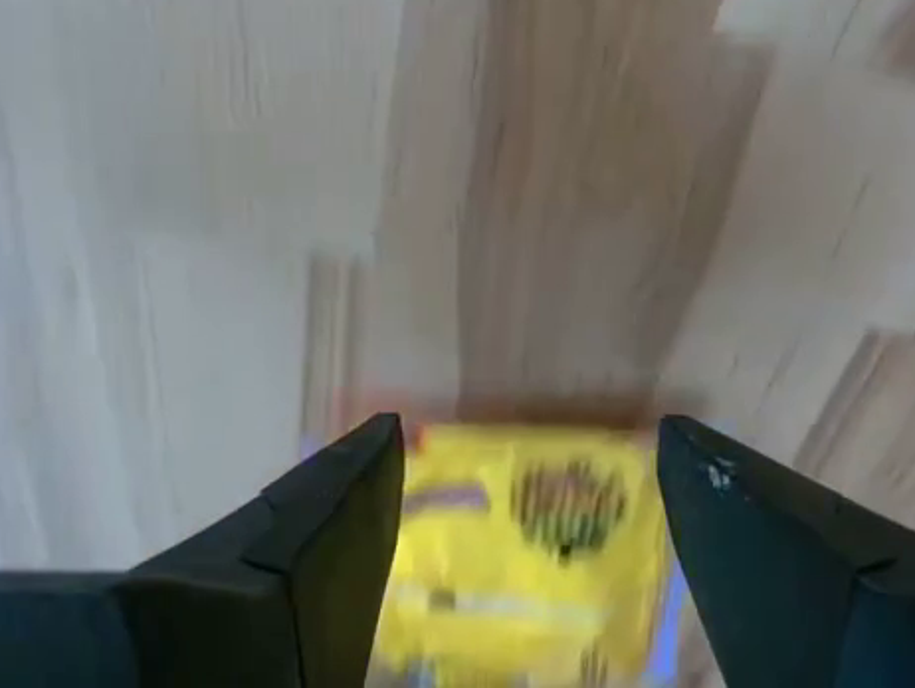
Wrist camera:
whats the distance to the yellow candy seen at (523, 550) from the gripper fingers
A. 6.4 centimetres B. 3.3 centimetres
B
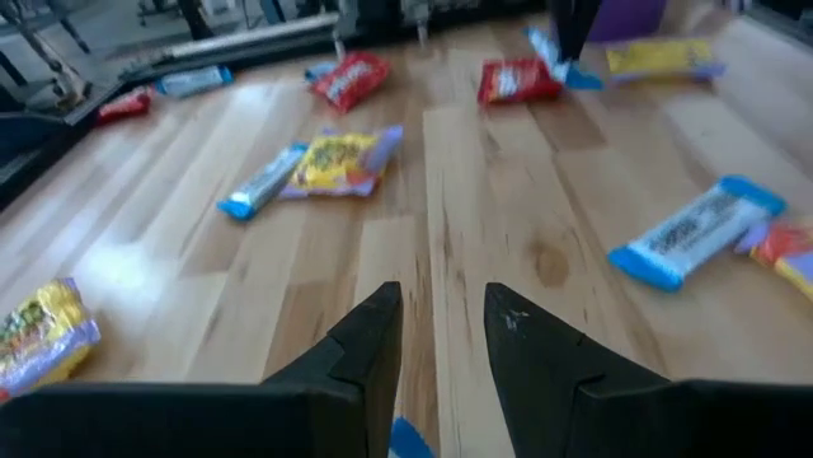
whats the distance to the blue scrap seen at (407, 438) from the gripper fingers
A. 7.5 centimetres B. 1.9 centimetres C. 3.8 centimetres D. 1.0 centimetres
A
